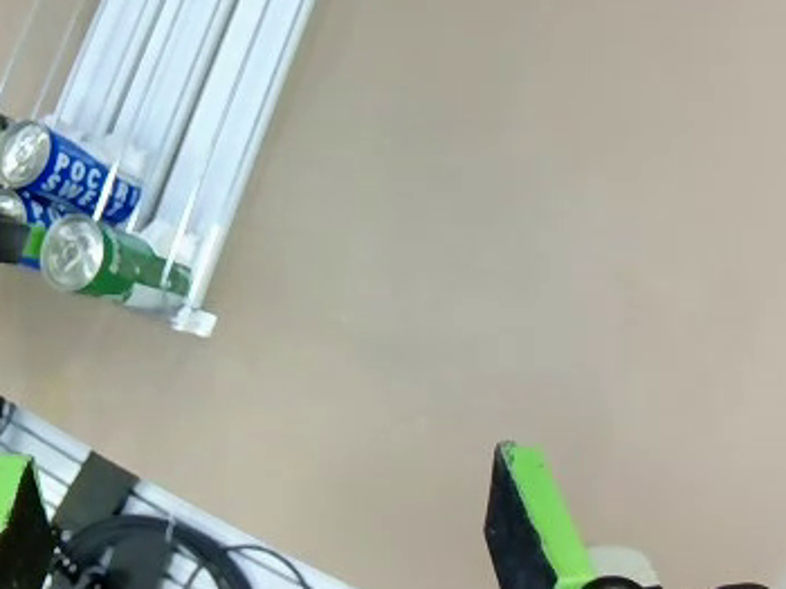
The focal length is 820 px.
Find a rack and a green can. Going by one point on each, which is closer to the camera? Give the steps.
Rack: at (171, 88), depth ≈ 69.9 cm
Green can: at (95, 259), depth ≈ 53.0 cm
Compare the depths: 53.0 < 69.9
Answer: green can
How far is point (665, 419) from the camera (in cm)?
50.5
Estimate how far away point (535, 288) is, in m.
0.558
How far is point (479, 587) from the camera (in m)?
0.524
